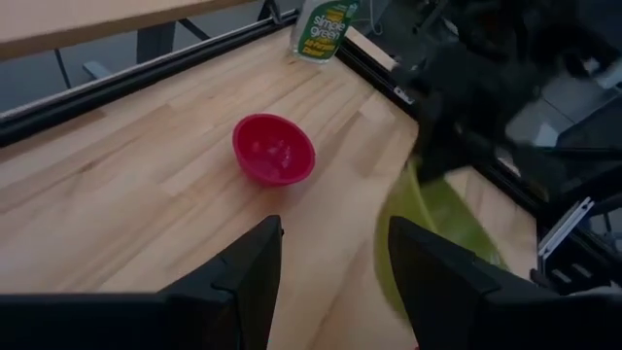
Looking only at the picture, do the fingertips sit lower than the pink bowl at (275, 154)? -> Yes.
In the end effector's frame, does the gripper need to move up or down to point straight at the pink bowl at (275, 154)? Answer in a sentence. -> For pointing at the pink bowl at (275, 154), the required vertical shift in the gripper frame is down.
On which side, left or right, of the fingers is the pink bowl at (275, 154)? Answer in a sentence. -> In the photo, the pink bowl is found to the left of the gripper.
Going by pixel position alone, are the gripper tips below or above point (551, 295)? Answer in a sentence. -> The gripper tips appear above point (551, 295) in the photo.
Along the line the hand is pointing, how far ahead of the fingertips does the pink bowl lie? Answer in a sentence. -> In the pointing direction, the distance still to close between the jaws and the pink bowl is 365 mm.
